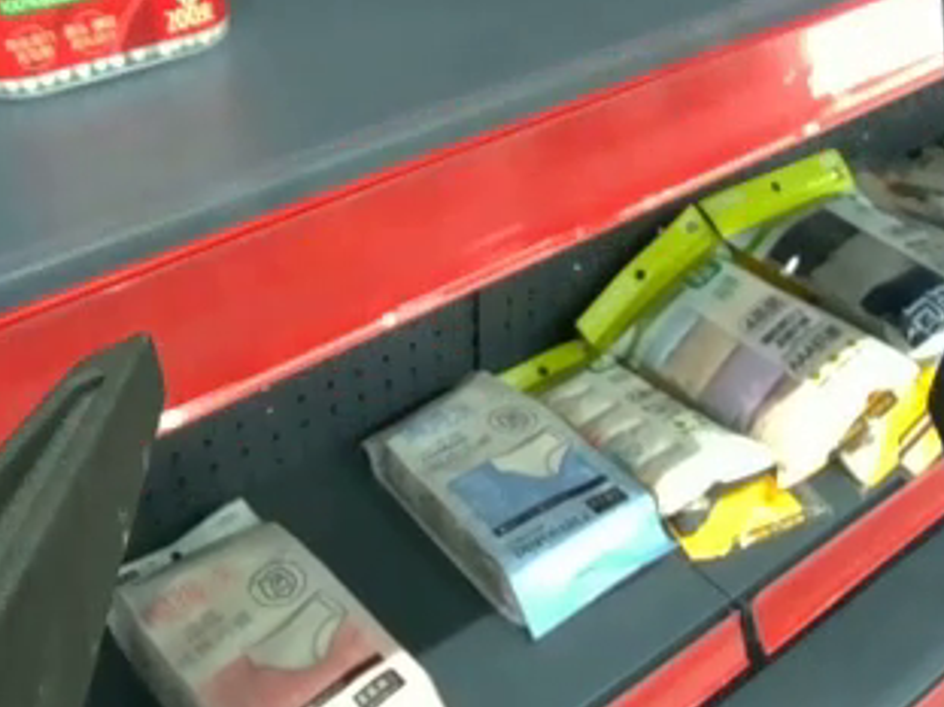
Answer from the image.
Set the gripper width for the pale blue packet at pixel [529, 508]: how wide is it?
=> 12.7 cm.
